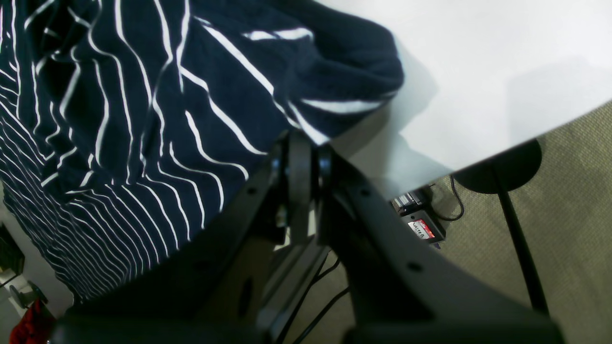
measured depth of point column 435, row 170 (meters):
0.117
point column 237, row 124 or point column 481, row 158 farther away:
point column 237, row 124
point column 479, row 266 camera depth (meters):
0.848
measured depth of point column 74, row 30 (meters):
0.171
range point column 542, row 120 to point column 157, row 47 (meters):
0.183
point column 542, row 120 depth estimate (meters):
0.093
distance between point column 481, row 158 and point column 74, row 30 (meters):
0.251
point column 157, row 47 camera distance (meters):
0.145
